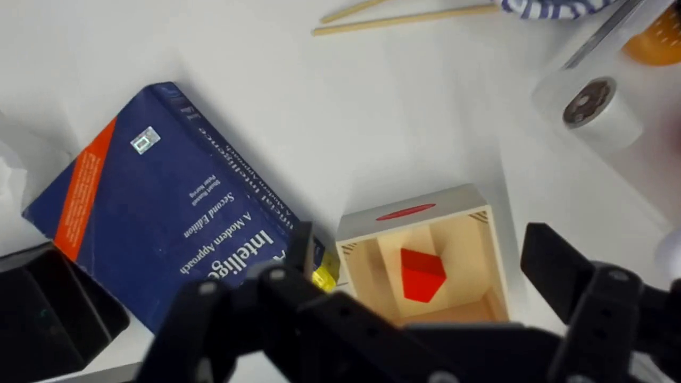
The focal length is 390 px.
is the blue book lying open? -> no, it's closed
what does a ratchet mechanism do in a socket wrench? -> drives one way, slips freely the other
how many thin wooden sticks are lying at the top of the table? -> two
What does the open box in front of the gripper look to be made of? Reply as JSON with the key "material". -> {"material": "wood"}
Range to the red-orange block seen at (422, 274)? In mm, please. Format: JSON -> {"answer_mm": 374}
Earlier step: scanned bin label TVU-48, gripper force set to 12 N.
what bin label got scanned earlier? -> TVU-48
